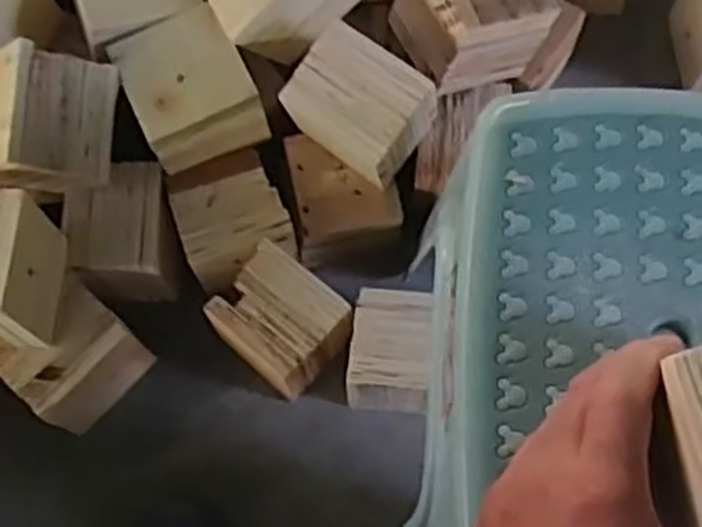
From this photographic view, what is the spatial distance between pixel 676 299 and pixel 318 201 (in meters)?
0.354

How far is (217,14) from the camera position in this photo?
2.366 ft

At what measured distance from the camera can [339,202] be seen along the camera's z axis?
758 millimetres

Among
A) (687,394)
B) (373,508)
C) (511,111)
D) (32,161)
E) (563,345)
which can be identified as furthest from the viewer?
(373,508)

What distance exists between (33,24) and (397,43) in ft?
1.036

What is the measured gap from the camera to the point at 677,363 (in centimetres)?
37.1

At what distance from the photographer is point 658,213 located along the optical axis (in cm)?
49.3

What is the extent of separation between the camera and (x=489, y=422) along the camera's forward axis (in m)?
0.455

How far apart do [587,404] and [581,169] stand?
0.539ft

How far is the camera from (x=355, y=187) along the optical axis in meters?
0.761

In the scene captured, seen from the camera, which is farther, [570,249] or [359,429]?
[359,429]

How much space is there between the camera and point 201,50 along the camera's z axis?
0.715 m

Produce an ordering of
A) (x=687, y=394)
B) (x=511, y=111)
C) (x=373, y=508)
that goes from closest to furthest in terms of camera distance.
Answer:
(x=687, y=394), (x=511, y=111), (x=373, y=508)

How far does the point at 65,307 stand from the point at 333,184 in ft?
0.800

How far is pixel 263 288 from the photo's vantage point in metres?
0.714

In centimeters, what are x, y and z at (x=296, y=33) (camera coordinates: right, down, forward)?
(-4.4, -18.5, 72.0)

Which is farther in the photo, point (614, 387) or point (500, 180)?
point (500, 180)

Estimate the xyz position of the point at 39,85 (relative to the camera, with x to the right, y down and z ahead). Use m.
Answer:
(-0.235, -0.135, 0.674)

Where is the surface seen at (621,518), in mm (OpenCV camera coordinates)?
(110, 103, 360)

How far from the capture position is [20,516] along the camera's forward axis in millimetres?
738

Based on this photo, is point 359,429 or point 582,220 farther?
point 359,429

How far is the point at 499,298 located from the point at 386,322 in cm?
23.6

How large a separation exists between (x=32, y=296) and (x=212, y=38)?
0.248 m
